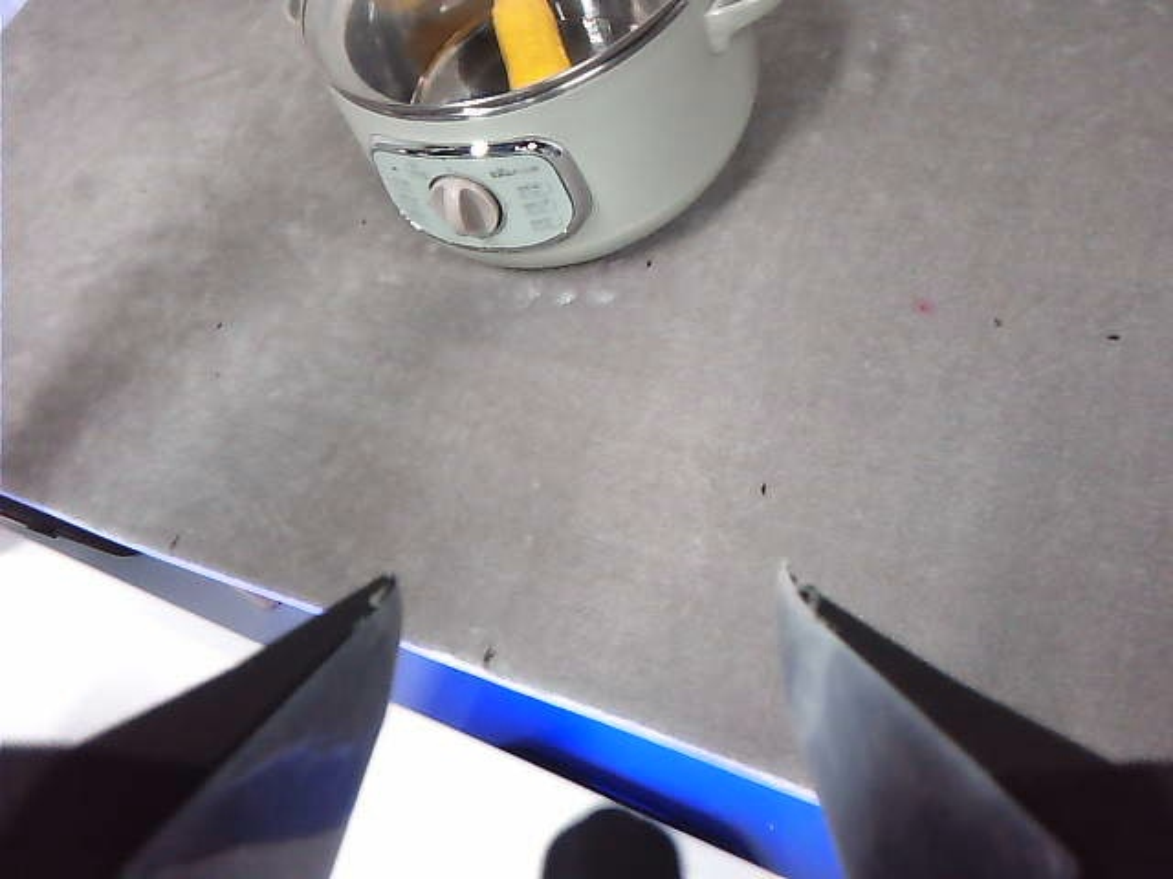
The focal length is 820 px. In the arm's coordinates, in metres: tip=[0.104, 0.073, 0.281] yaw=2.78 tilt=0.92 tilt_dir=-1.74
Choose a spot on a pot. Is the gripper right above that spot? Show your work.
Pot: pixel (605, 127)
Spot straight below the gripper: (748, 820)
Offset right in the image ≈ -0.037 m
Offset up in the image ≈ 0.301 m
Image right, in the arm's axes = (cos(yaw), sin(yaw)) = (cos(2.78), sin(2.78)) = (-0.935, 0.354)
Image up, in the arm's axes = (-sin(yaw), cos(yaw)) = (-0.354, -0.935)
Move = offset right · image right + offset up · image up = -0.037 · (-0.935, 0.354) + 0.301 · (-0.354, -0.935) = (-0.072, -0.295) m
New position = tip + move = (0.104, 0.073) + (-0.072, -0.295) = (0.032, -0.222) m
Length of the move = √((-0.072)² + (-0.295)²) = 0.304 m
Lined up (within 0.02 m)? 0.304 ≥ 0.02, so no
